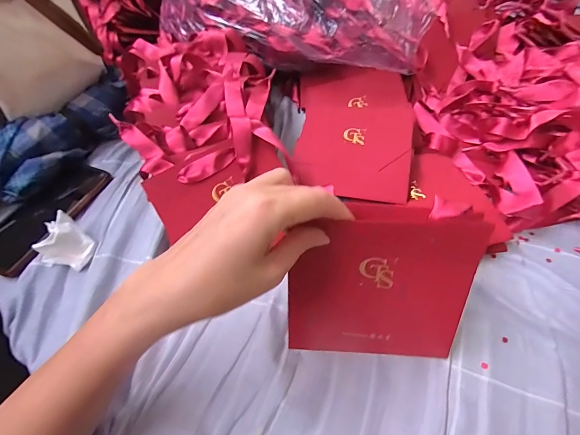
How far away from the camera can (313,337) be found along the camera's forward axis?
10.70 inches

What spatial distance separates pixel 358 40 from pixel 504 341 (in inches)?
16.92

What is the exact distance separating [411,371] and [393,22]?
473mm

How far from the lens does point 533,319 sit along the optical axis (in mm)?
284

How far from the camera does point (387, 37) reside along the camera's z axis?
0.459m

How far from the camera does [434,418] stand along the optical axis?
245mm

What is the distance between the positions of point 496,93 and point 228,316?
0.454m

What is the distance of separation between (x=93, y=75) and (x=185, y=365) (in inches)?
17.41

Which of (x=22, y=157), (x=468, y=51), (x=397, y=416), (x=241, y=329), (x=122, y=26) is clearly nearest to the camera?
(x=397, y=416)

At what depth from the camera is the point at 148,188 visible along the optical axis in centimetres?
31.1

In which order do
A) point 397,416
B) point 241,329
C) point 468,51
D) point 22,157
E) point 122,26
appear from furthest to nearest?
point 122,26 → point 468,51 → point 22,157 → point 241,329 → point 397,416

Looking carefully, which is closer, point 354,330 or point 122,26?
point 354,330

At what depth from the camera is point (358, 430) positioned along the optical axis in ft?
0.793

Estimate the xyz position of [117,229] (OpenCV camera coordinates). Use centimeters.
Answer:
(-20.8, 1.4, 37.0)

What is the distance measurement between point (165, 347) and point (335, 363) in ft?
0.523

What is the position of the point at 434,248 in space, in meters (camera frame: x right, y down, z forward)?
(0.102, 0.022, 0.216)

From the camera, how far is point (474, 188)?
13.96 inches

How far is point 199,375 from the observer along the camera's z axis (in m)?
0.274

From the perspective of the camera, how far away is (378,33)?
45.8 centimetres

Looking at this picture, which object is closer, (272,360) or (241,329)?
(272,360)

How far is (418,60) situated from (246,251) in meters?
0.432

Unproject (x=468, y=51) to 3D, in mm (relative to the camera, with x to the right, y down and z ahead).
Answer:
(265, -246, 453)

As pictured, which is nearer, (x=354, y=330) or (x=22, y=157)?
(x=354, y=330)
